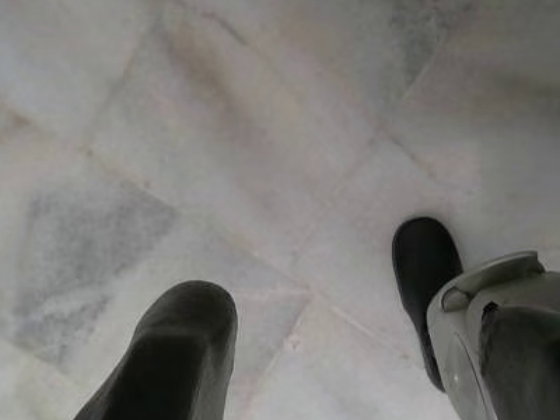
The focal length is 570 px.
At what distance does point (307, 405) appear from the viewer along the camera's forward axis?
645mm

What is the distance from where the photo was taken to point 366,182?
627 millimetres

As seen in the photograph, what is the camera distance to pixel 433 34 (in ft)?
2.005

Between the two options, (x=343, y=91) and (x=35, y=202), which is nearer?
(x=343, y=91)

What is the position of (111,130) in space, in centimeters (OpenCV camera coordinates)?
(-19.3, -9.0, 67.3)

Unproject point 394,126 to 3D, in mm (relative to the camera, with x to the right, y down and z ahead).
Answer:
(124, -90, 620)

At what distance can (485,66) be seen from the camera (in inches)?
23.74

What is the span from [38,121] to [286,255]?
33.1 centimetres

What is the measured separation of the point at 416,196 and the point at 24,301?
48.4cm

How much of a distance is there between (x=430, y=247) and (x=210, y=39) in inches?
13.03

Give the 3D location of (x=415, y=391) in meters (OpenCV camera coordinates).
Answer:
(0.153, 0.205, 0.624)

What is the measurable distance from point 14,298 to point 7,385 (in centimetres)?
11.2

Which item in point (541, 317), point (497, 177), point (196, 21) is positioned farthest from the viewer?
point (196, 21)

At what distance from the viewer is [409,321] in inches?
24.55

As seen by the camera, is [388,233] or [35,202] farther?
[35,202]

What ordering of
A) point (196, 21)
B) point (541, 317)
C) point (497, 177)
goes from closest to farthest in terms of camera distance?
point (541, 317)
point (497, 177)
point (196, 21)

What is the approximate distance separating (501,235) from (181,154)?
0.367m

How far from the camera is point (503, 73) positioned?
60.0 cm

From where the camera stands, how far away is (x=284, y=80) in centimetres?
63.8

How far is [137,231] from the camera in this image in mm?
672

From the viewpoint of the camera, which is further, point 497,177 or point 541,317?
point 497,177

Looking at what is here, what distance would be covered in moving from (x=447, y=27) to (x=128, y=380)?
0.613 meters

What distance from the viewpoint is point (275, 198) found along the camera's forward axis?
2.112 ft
